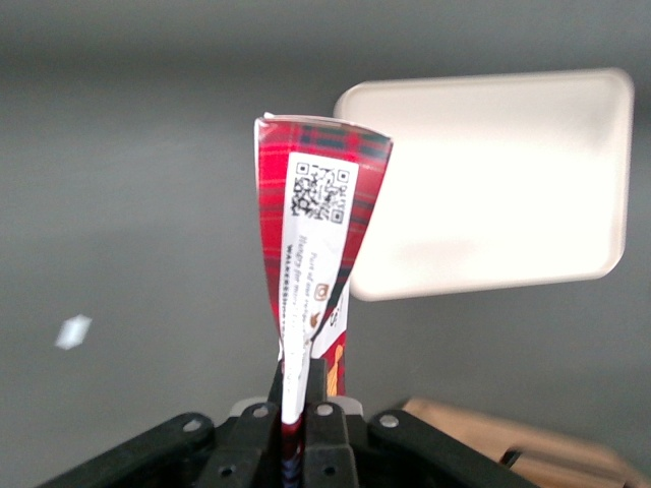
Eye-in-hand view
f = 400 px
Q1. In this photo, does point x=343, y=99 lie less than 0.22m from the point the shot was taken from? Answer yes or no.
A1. No.

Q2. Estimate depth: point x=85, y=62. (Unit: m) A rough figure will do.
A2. Looks like 0.45m.

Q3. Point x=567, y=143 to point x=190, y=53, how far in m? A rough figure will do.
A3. Estimated: 0.48m.

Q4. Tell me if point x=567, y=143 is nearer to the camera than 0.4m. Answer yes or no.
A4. No.

